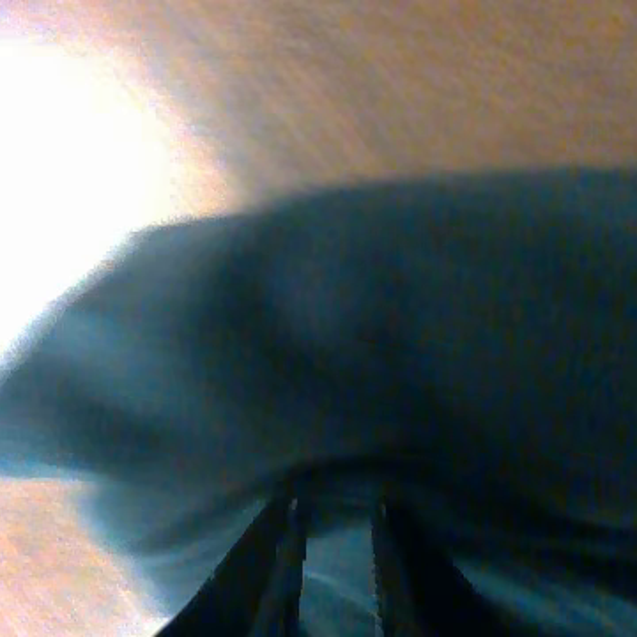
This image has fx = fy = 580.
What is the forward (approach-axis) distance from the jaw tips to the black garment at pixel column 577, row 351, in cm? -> 4.9 cm.
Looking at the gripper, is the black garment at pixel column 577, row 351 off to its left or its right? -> Right.
